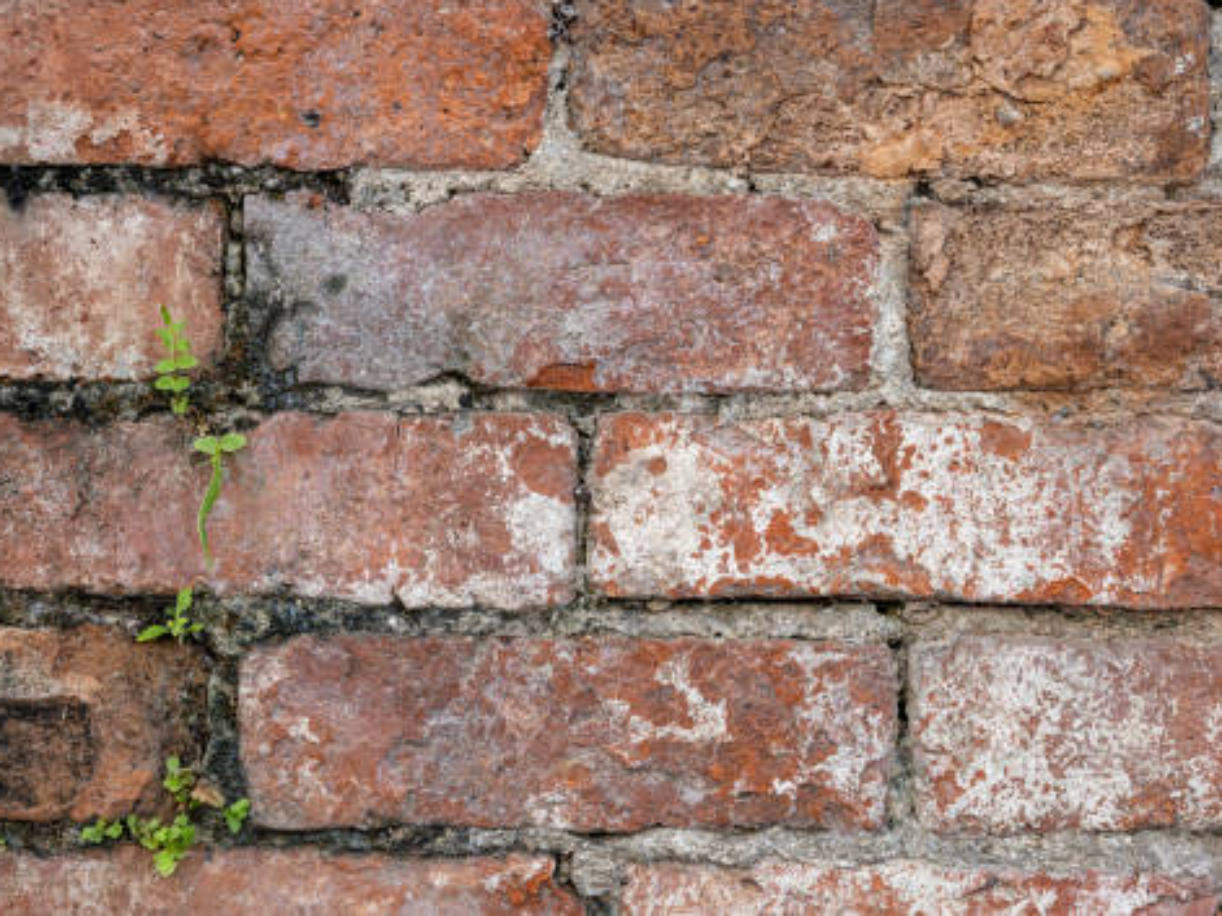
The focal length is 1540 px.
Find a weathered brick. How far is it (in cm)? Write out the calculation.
Location: (566, 733)
Edges: (239, 727), (893, 733)
Span in pixels = √((893 - 239)² + (733 - 727)²) = 654 px
Real span ≈ 22.0 cm
Depth = focal length × real span / span in pixels = 1540 × 22.0 / 654 = 51.8 cm
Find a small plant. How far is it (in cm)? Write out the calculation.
Location: (172, 829)
Edges: (84, 842), (247, 800)
Span in pixels = √((247 - 84)² + (842 - 800)²) = 168 px
Real span ≈ 5.7 cm
Depth = focal length × real span / span in pixels = 1540 × 5.7 / 168 = 52.2 cm
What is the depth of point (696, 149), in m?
0.521
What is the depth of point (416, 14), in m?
0.520
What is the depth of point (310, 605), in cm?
52.0
